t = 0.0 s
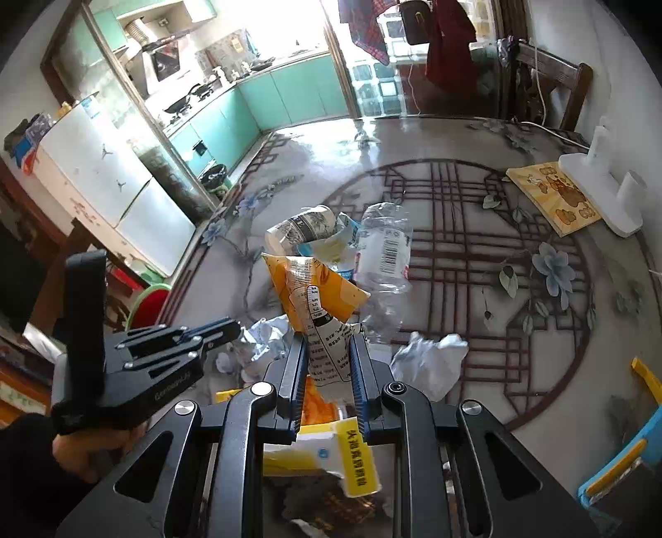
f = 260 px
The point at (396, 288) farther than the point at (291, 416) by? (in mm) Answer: Roughly 183mm
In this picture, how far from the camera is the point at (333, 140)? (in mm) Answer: Roughly 524mm
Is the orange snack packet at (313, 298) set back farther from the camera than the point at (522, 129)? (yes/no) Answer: No
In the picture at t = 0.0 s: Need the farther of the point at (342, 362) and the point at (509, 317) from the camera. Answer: The point at (509, 317)
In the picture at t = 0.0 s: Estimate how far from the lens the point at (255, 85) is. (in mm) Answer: Roughly 2079mm
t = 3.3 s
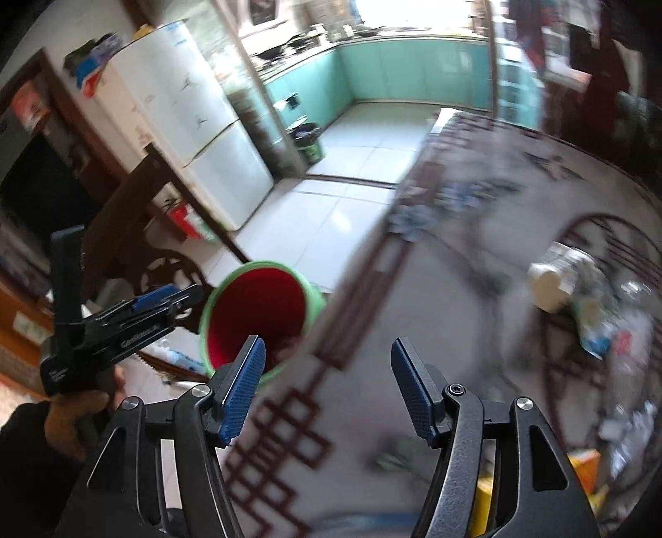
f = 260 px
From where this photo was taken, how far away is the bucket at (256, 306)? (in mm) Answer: Roughly 535mm
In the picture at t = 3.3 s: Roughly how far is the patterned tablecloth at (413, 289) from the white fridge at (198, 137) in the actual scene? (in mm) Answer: Roughly 1469mm
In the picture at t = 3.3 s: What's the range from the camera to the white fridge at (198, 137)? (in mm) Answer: Roughly 1180mm
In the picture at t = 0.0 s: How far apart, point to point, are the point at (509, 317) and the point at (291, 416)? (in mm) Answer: Roughly 260mm
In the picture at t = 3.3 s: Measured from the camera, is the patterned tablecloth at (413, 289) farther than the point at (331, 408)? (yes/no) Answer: Yes
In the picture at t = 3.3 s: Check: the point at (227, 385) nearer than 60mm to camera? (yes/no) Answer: No
